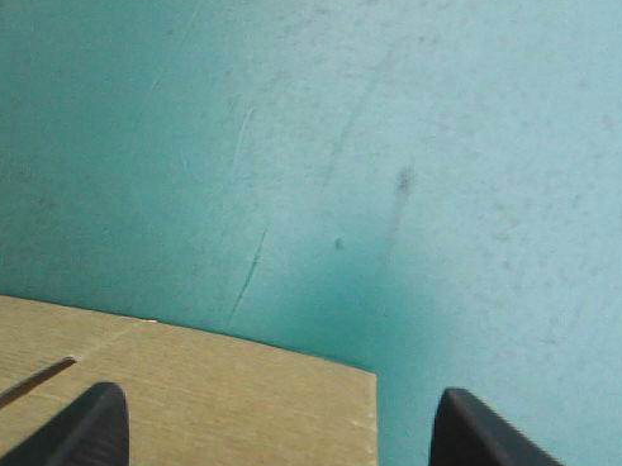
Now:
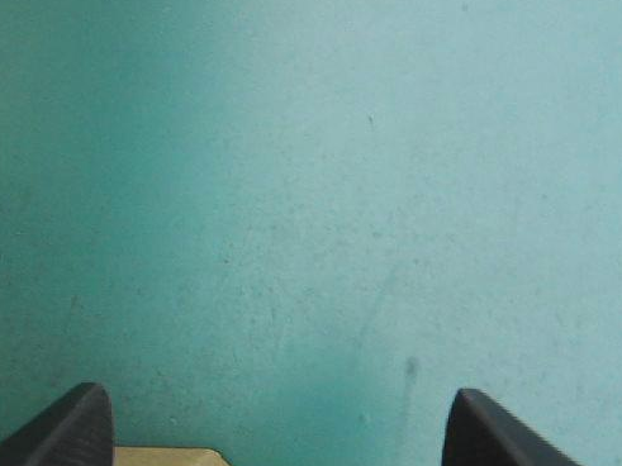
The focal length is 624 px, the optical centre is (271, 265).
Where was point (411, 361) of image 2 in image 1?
[405, 174]
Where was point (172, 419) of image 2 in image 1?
[105, 235]
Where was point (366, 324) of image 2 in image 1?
[351, 125]
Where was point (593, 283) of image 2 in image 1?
out of view
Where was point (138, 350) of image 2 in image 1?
[63, 148]
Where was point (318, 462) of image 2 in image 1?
[279, 293]
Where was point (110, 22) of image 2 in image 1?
out of view
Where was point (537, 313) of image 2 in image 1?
[579, 114]
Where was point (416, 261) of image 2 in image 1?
[424, 41]
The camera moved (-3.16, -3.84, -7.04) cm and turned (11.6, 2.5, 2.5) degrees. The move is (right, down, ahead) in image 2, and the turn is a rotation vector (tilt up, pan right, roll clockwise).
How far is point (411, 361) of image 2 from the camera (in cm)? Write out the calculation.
In image 1: (405, 174)
Lens distortion: small
Corrected for the turn = (405, 174) rotated by (-11.6, -2.5, -2.5) degrees = (374, 296)
Parallax in y = 296 - 361 = -65 px
Pixels from centre = 296 - 265 = 31 px
Depth = (focal length × move down - pixels from centre × move ahead) / parallax = (624 × (-3.84) - 31 × (-7.04)) / (-65) = (-2396.16 - (-218.24)) / (-65) = -2177.92 / (-65) = 33.5 cm
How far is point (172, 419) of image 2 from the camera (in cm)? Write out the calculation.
In image 1: (105, 235)
Lens distortion: small
Corrected for the turn = (105, 235) rotated by (-11.6, -2.5, -2.5) degrees = (75, 371)
Parallax in x = 75 - 172 = -97 px
Pixels from centre = 75 - 271 = -196 px
Depth = (focal length × move right - pixels from centre × move ahead) / parallax = (624 × (-3.16) - (-196) × (-7.04)) / (-97) = (-1971.84 - 1379.84) / (-97) = -3351.68 / (-97) = 34.6 cm
